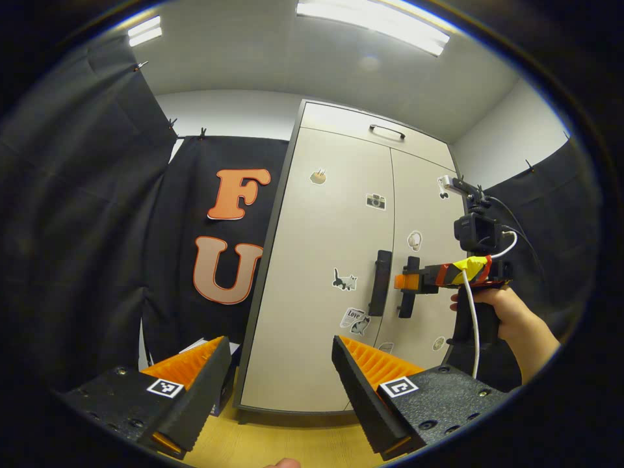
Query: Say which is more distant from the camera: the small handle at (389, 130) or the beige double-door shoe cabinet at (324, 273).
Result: small handle
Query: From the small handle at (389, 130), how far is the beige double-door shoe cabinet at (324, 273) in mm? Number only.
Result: 520
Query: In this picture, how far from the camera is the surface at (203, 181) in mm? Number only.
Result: 945
